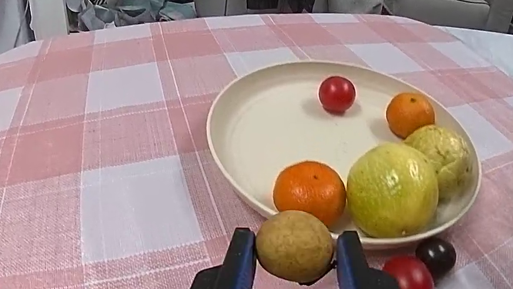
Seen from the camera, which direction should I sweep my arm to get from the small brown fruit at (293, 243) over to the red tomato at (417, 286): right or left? right
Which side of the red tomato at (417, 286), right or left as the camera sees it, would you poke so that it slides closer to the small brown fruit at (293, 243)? right
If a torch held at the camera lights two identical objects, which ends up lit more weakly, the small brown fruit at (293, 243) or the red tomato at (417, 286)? the red tomato
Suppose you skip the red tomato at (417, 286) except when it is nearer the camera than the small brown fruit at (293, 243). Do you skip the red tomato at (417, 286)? yes
